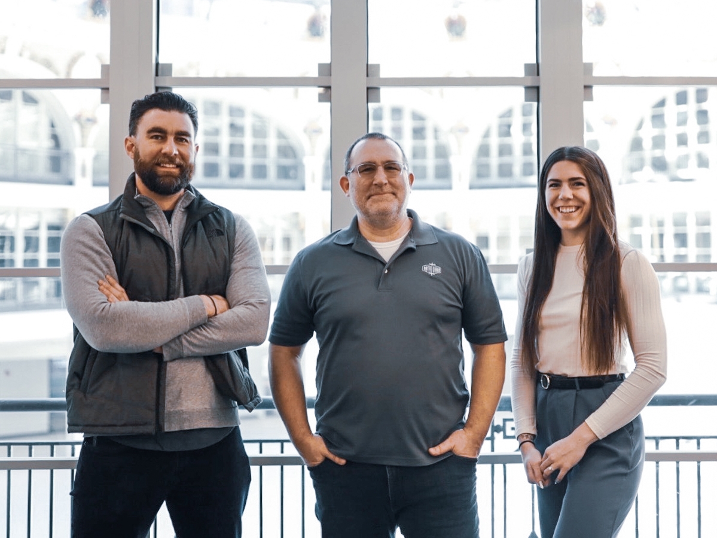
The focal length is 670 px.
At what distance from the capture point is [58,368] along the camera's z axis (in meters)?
2.72

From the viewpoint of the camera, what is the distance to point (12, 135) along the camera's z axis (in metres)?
2.69

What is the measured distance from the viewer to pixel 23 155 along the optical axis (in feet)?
8.80

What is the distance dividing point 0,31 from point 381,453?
7.35 feet

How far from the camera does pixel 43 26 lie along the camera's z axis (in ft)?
8.88

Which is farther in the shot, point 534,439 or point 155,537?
point 155,537

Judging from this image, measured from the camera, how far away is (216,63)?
2.71 metres

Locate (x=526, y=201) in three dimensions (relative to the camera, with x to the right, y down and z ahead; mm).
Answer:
(682, -272, 2732)

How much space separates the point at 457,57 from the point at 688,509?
7.51 feet

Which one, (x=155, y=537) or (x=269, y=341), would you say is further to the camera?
(x=155, y=537)

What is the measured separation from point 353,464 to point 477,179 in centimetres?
130

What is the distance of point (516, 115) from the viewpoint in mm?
2730

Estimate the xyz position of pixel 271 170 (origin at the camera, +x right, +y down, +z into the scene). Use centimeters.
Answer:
(-36, -40, 274)

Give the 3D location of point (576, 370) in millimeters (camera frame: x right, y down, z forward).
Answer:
(649, 301, 2002)

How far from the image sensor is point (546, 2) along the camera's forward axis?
2.62 meters

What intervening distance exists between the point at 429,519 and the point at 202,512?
0.66m

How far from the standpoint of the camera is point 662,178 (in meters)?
2.72

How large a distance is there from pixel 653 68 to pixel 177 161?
1.91 metres

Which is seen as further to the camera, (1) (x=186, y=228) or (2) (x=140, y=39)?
(2) (x=140, y=39)

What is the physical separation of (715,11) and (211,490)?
2633mm

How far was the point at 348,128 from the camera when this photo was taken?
2.63 metres
